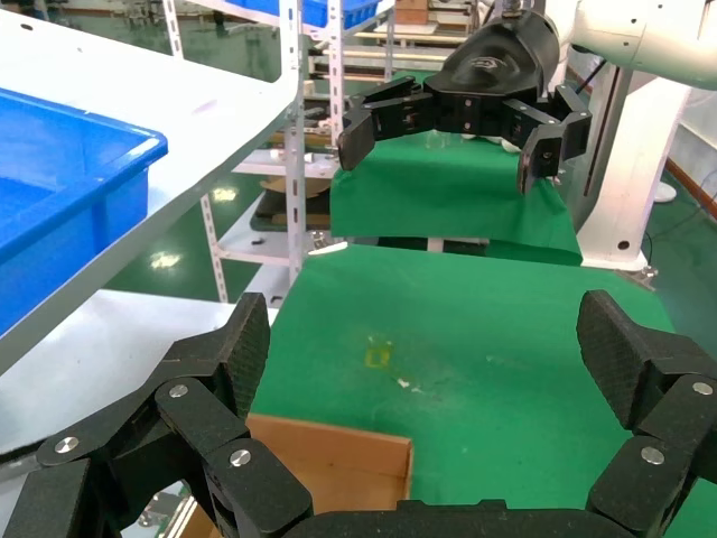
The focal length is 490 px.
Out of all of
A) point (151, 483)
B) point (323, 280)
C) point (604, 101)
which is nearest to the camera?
point (151, 483)

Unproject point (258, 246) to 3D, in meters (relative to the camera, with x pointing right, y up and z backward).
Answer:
(-0.340, 0.078, -1.693)

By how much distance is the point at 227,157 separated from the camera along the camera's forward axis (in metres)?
0.517

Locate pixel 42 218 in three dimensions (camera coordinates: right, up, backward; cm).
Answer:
(-17.2, 2.8, -27.6)

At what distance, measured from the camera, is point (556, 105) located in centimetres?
30.9

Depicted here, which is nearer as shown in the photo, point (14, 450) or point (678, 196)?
point (14, 450)

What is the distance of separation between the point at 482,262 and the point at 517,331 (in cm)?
18.7

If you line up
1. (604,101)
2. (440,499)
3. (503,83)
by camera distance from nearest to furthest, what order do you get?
(503,83)
(440,499)
(604,101)

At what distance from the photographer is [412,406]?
59.4cm

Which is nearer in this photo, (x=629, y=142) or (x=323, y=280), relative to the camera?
(x=323, y=280)

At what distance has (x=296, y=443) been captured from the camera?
1.679 ft

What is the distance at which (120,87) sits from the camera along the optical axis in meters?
0.639

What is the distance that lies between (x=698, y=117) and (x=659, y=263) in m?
1.458

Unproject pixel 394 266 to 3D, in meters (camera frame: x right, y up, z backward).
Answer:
(0.064, 0.005, -0.848)

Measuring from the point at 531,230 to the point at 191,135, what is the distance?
1.070 metres

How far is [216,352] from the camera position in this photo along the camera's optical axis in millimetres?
123

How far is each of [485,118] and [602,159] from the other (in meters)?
1.566

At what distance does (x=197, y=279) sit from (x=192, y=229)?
18.29 inches

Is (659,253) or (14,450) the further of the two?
(659,253)

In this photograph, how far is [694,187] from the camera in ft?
10.536

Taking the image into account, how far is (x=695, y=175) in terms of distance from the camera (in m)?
3.211

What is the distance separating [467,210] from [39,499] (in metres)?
1.377

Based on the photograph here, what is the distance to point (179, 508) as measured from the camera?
50.0 centimetres
